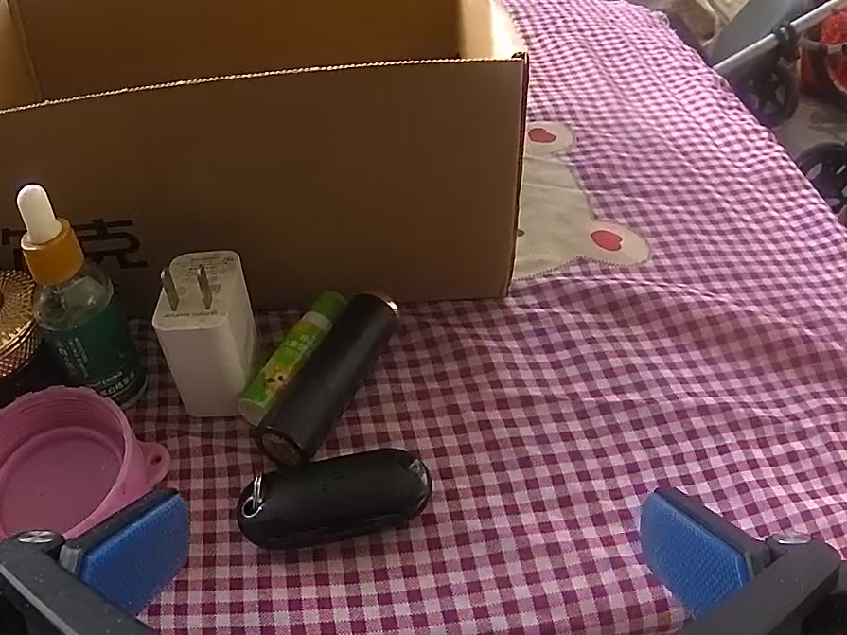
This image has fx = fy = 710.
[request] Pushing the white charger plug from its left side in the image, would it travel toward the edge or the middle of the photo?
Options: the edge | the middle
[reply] the middle
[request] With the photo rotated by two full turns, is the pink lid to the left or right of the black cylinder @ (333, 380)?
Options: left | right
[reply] left
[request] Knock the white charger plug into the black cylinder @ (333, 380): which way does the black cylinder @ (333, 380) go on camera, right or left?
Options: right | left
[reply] right
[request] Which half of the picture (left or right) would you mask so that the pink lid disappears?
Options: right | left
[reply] left
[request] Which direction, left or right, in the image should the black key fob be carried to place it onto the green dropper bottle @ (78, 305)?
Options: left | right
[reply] left
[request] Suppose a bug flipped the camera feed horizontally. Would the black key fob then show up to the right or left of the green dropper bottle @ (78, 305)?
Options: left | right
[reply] left
